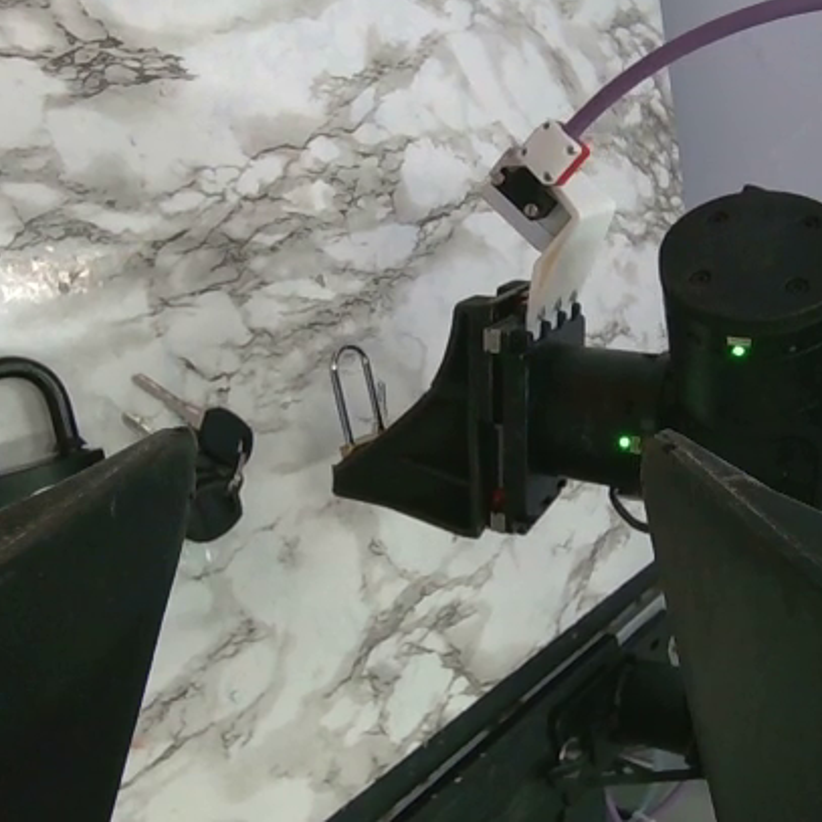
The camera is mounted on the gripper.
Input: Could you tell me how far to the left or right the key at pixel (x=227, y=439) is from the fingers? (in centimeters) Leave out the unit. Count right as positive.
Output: -9.5
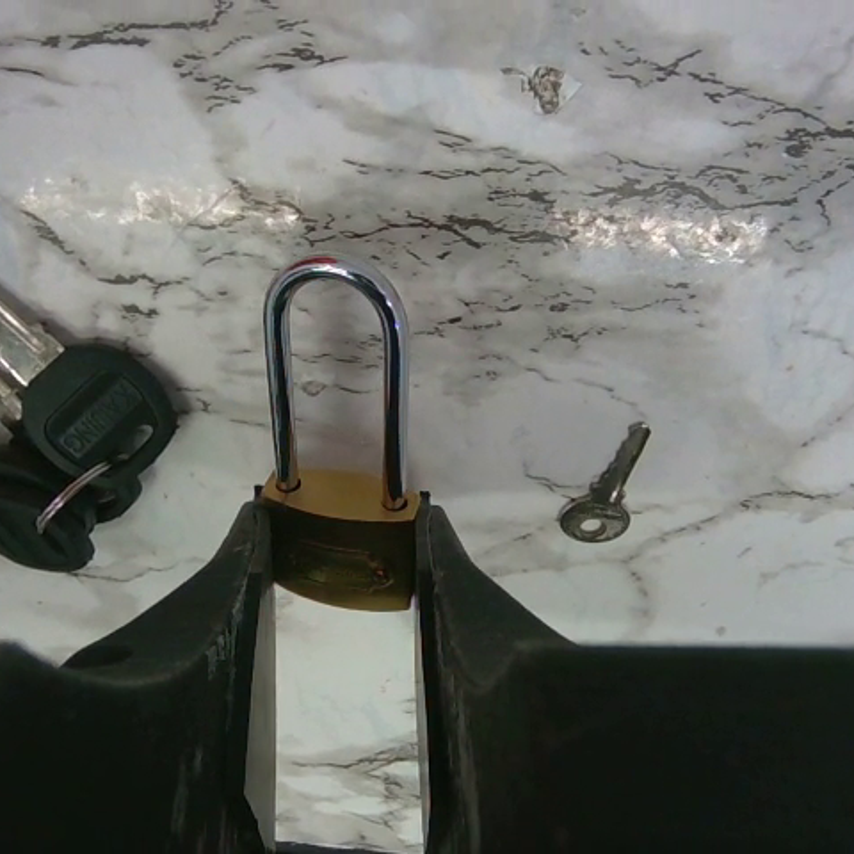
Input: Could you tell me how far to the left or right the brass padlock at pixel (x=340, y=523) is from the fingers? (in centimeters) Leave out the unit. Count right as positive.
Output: -0.2
